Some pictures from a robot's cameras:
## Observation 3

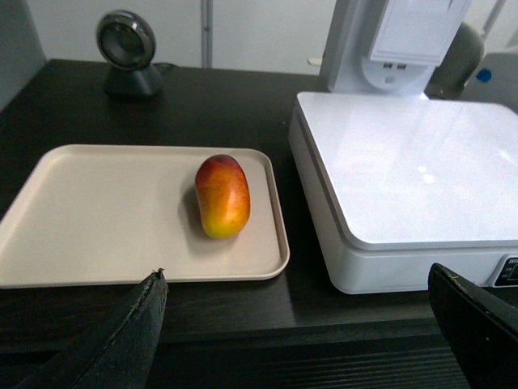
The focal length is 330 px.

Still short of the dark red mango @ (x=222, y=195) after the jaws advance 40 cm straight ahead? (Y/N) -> N
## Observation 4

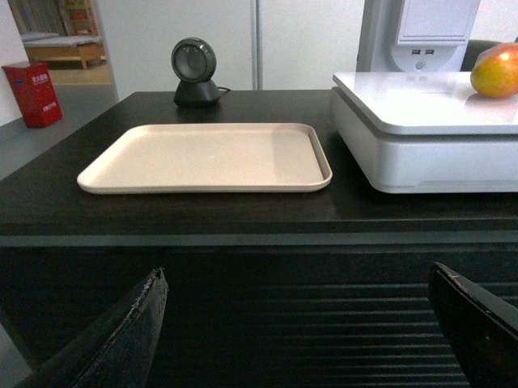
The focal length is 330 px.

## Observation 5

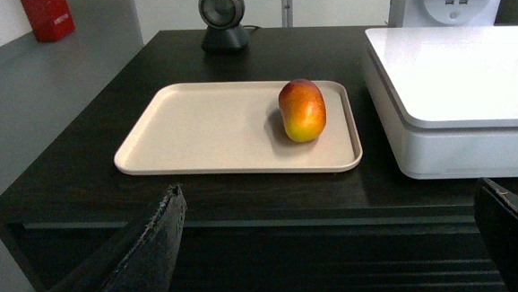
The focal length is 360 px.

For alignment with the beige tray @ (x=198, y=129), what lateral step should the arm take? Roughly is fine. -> 14 cm to the left or so.
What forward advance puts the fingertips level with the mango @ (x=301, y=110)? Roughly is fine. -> About 31 cm, forward only.
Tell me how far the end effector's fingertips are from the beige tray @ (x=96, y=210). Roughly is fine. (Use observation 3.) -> I'd put it at 35 cm.
